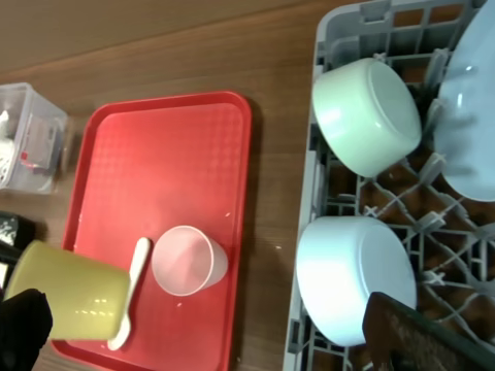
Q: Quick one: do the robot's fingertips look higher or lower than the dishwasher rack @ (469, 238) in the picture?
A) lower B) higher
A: A
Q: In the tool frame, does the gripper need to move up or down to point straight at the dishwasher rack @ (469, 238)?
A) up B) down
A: B
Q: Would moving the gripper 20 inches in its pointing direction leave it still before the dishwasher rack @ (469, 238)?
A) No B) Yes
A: A
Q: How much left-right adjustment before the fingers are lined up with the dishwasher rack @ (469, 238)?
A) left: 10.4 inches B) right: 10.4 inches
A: B
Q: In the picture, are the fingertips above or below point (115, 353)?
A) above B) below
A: A
